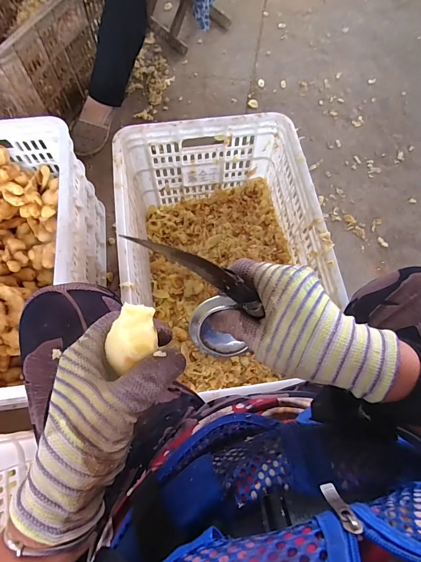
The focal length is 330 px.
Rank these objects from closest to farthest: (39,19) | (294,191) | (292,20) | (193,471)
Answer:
(193,471) < (294,191) < (39,19) < (292,20)

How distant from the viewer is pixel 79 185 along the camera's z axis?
2.333 ft

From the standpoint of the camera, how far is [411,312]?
401mm

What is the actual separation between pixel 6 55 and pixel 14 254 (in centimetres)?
45.5

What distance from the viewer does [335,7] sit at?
1.149 meters

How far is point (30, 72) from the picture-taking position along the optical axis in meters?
0.821

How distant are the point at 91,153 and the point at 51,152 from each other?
0.857 ft

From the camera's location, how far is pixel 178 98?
1028 millimetres

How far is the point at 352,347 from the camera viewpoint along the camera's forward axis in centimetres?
22.9

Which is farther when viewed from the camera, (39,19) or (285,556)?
(39,19)

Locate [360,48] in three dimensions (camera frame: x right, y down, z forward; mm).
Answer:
(498, -769, 1090)

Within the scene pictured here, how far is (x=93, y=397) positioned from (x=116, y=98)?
956 millimetres

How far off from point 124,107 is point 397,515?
1129 millimetres

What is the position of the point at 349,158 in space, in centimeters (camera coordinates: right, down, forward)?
(40.6, -35.6, 95.9)

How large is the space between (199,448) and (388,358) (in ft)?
0.628

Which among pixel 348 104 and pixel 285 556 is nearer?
pixel 285 556

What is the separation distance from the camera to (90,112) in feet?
3.083

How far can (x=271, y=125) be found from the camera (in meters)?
0.661

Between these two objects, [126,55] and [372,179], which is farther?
[372,179]

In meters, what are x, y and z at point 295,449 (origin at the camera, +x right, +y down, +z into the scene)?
(0.066, 0.131, 0.254)

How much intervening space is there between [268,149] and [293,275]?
574 mm

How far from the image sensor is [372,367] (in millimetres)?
227

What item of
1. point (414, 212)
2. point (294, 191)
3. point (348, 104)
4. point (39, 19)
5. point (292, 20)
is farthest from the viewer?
point (292, 20)
